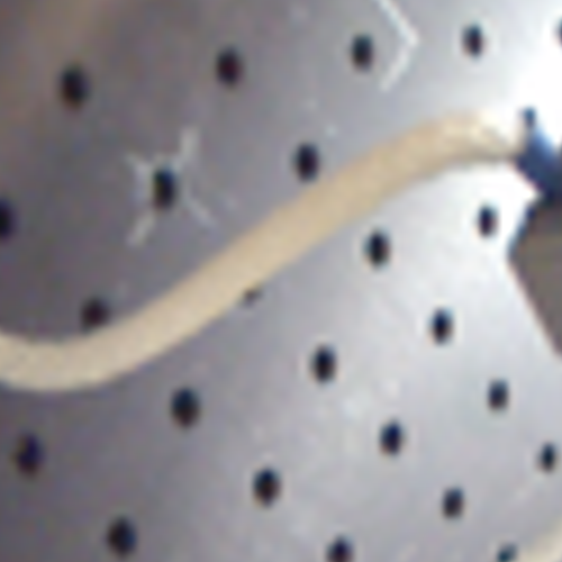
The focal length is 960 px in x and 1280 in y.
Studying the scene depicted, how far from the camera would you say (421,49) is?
225 mm

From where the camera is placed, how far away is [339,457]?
21.9 centimetres

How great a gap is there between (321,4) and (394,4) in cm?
2.0

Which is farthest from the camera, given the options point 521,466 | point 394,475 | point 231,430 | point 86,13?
point 521,466

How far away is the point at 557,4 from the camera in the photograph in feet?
0.813

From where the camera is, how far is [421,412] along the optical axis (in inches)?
9.07

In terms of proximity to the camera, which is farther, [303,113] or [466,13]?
[466,13]

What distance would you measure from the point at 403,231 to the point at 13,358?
0.109 metres

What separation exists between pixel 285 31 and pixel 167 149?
0.034 m

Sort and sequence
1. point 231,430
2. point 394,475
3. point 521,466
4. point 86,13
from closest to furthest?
point 86,13 < point 231,430 < point 394,475 < point 521,466

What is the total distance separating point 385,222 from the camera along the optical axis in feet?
0.730

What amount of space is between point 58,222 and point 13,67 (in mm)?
24

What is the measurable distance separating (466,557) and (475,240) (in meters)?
0.062

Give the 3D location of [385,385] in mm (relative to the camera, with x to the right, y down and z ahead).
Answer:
(25, 19, 224)

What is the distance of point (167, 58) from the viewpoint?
0.632ft

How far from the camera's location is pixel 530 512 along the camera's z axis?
0.251 m

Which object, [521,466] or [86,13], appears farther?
[521,466]

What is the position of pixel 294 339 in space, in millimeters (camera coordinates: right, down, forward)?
(3, 10, 211)

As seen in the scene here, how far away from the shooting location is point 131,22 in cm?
18.8

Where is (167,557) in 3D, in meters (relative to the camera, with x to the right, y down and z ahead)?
(-0.024, 0.044, 0.198)

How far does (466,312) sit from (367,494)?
43 mm

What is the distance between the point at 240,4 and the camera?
20.1cm

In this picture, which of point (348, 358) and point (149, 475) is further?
point (348, 358)
